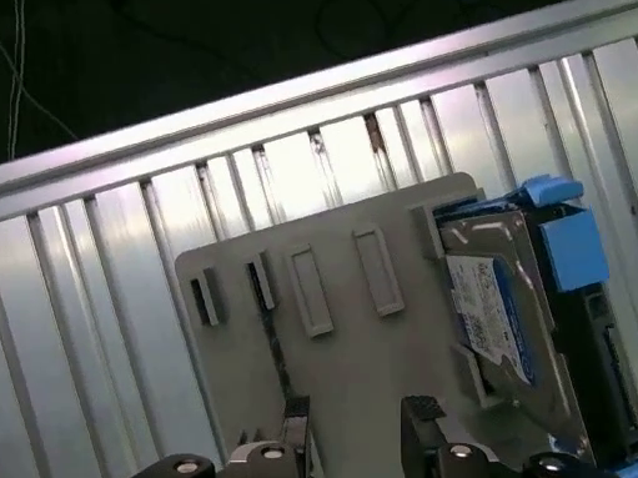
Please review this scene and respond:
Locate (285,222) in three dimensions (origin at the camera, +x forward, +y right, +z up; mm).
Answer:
(334, -22, 11)

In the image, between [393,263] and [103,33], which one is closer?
[393,263]

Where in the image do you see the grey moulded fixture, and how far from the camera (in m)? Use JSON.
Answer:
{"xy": [367, 348], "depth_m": 0.327}

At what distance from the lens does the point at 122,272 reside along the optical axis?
0.336m

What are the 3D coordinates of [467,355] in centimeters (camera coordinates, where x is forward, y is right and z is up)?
(29.3, 8.8, -6.9)

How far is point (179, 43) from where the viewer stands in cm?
117.4

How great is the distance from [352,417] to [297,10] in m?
1.073

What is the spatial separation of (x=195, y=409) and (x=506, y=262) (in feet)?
0.761

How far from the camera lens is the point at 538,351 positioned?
20.0cm

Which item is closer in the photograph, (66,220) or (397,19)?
(66,220)

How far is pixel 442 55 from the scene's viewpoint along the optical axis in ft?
1.105

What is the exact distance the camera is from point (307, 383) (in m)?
0.327

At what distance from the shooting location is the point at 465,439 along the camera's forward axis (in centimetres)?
12.5

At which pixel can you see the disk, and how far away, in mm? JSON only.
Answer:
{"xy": [510, 311], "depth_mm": 218}

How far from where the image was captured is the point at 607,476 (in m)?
0.107

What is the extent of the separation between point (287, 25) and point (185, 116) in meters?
0.936

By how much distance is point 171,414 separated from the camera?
1.103 ft

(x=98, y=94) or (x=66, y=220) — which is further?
(x=98, y=94)

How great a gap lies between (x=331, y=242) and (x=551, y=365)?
16.6 cm
